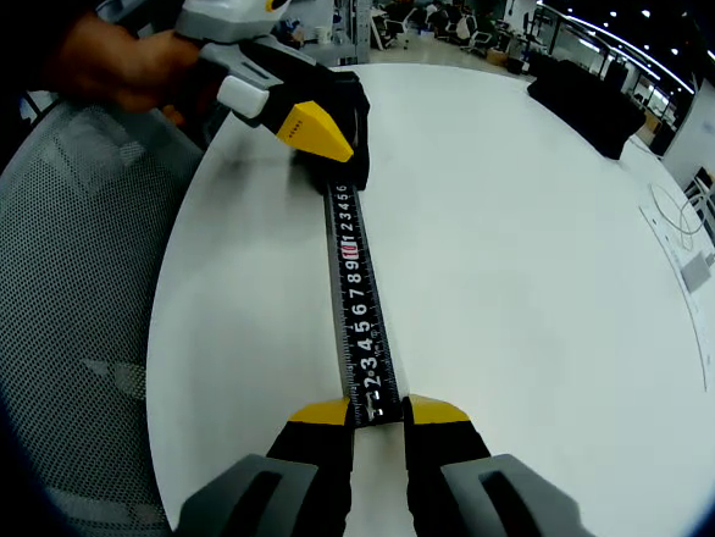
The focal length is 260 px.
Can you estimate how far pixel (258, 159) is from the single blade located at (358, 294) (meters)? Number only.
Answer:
0.194
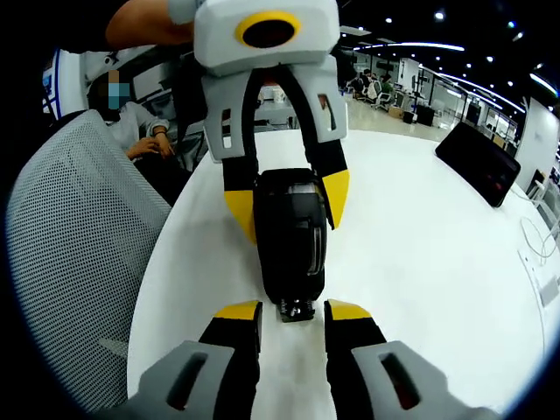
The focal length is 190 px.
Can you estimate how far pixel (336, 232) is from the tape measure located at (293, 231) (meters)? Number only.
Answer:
0.103
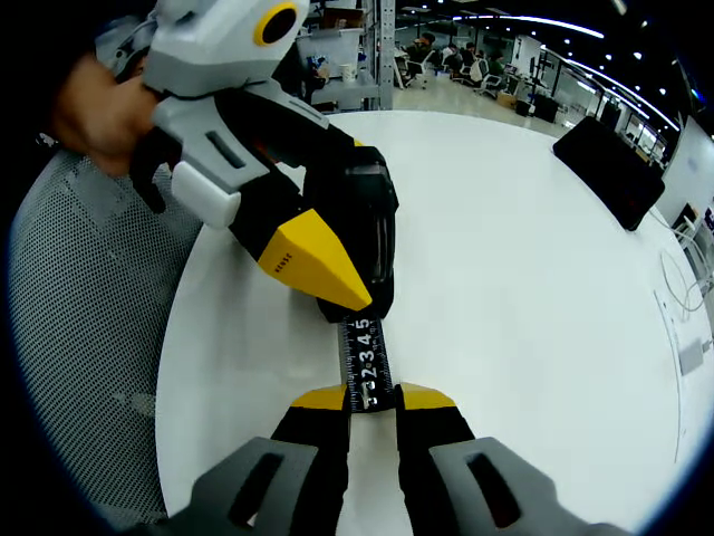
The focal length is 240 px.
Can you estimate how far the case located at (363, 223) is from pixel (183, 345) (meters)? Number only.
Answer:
0.163
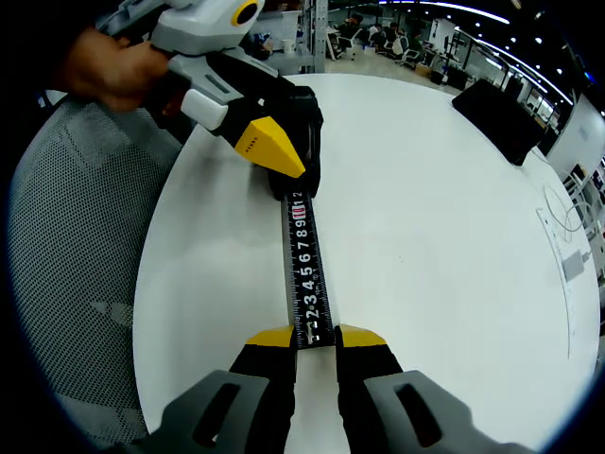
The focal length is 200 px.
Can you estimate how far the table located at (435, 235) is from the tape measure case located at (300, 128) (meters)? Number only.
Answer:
0.149
